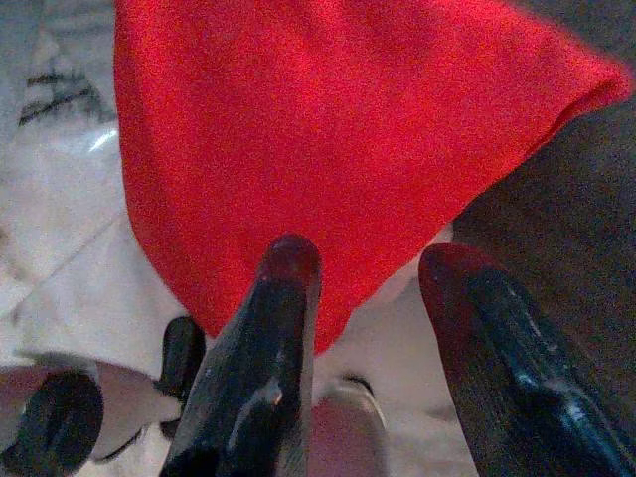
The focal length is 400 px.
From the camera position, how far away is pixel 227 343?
0.064 metres

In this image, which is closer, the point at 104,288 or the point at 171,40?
the point at 171,40

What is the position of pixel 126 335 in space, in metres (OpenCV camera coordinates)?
(-0.324, 0.178, 0.686)

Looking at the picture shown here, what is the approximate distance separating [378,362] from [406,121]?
496 mm

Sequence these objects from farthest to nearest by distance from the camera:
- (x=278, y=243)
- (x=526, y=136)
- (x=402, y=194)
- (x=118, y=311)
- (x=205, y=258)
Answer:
(x=118, y=311), (x=205, y=258), (x=402, y=194), (x=526, y=136), (x=278, y=243)

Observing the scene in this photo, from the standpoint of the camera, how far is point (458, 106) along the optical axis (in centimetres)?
20.1

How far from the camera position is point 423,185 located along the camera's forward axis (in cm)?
22.4

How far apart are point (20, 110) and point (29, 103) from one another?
2.2 cm

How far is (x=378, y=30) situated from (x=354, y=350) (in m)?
0.519

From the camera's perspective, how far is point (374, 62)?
0.707 feet

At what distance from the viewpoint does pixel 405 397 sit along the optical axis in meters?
0.620

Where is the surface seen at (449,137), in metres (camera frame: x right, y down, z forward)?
(0.071, -0.050, 0.207)

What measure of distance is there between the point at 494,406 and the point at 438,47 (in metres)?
0.185

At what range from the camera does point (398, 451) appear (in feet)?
2.009

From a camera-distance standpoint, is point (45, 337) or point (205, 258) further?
point (45, 337)

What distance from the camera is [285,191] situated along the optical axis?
0.881ft

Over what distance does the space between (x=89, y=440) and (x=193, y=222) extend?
0.217m

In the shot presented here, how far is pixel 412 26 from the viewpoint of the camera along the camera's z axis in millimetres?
203

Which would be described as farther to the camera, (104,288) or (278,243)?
(104,288)

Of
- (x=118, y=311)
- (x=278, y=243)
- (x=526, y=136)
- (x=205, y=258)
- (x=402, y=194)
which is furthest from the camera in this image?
(x=118, y=311)

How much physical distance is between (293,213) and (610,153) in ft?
0.625

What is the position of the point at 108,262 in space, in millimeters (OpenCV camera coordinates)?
(-365, 54, 706)

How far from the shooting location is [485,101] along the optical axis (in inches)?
7.70
